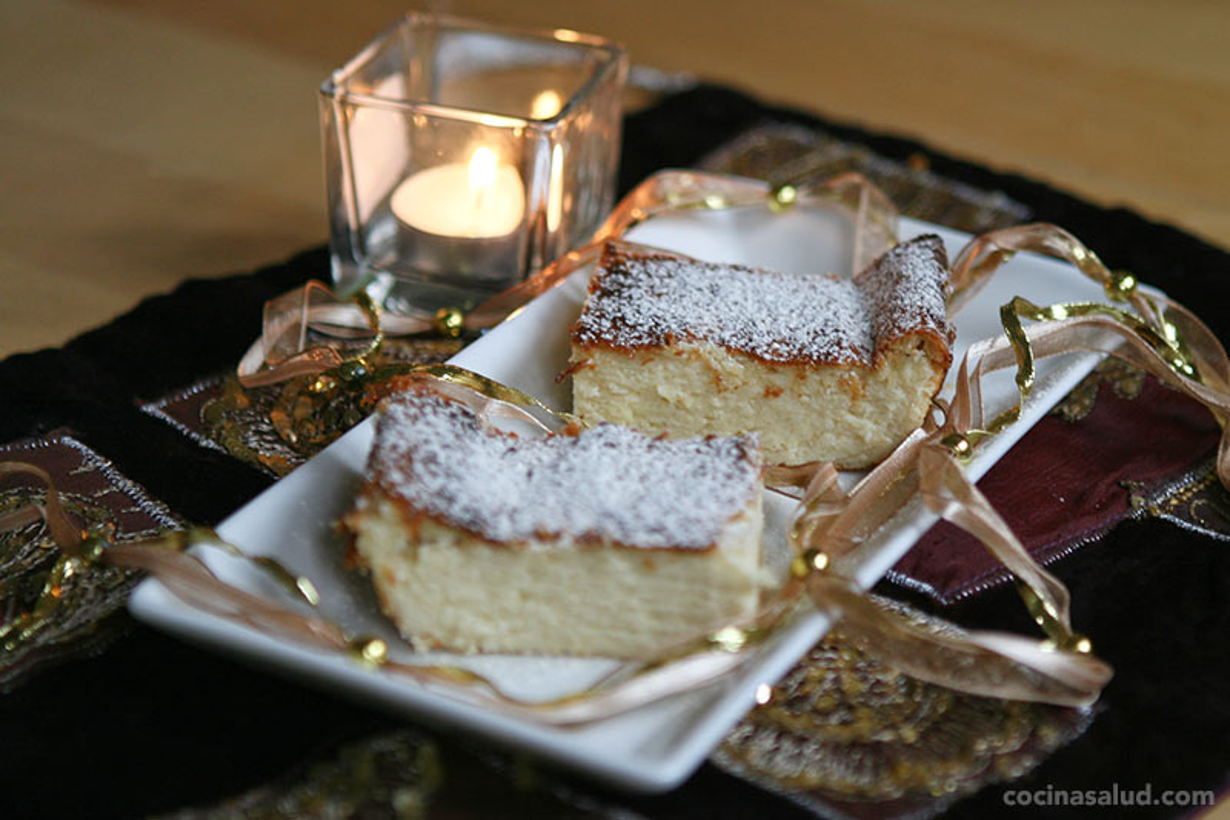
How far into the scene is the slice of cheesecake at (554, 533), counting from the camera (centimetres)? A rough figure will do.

The camera is 42 cm from the slice of cheesecake at (554, 533).

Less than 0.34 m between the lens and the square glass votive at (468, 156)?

No.

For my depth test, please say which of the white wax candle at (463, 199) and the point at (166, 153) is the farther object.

The point at (166, 153) sits farther back.

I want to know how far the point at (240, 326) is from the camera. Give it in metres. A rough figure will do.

About 0.56 m.

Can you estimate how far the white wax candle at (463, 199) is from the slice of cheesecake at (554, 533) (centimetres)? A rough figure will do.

16 cm

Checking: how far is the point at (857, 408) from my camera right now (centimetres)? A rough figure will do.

About 49 cm.

